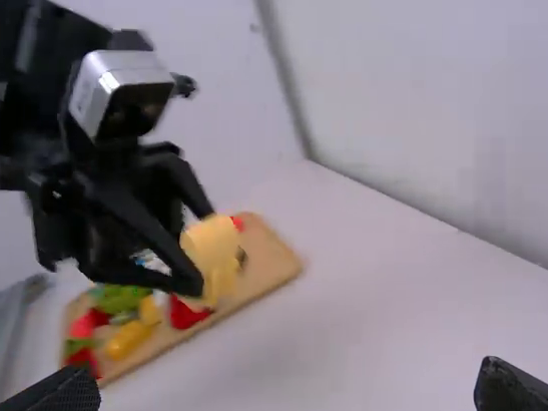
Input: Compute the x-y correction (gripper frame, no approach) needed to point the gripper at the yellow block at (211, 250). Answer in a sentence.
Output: To line the gripper up with the yellow block at (211, 250) in its own frame, it should move 4.2 cm to the left and 3.2 cm down.
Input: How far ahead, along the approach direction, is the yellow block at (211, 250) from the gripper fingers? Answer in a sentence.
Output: In the pointing direction, the distance still to close between the jaws and the yellow block at (211, 250) is 12.9 cm.
